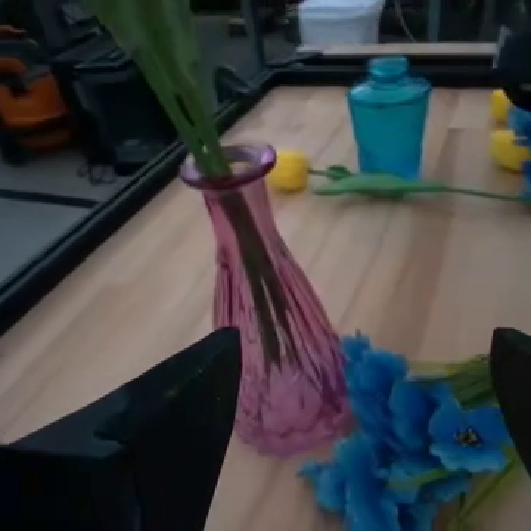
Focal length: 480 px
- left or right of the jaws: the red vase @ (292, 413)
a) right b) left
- b
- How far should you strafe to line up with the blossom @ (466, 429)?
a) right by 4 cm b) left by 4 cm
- a
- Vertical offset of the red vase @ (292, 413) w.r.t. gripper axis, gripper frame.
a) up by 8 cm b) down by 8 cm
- b
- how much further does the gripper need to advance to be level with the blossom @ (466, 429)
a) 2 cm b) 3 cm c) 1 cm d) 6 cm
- d
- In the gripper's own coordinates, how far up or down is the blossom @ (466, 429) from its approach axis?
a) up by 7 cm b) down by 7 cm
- b
